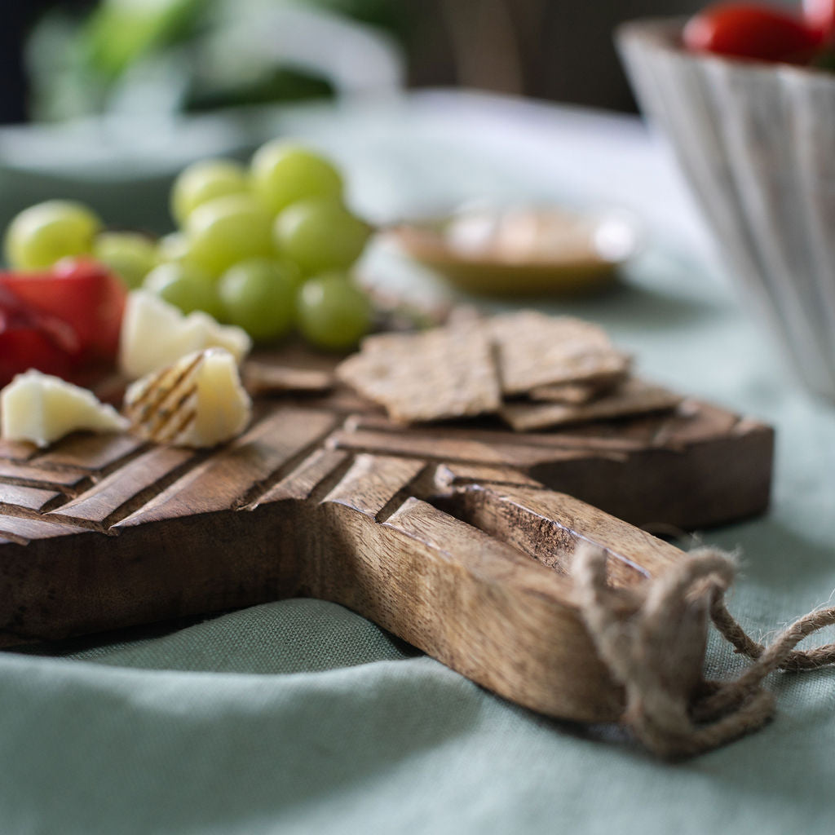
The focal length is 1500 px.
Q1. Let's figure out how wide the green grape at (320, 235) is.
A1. 0.020 metres

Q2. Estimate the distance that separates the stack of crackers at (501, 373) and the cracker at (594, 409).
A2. 0.024 metres

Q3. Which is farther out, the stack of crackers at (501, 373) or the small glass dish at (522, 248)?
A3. The small glass dish

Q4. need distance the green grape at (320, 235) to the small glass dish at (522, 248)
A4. 0.110 metres

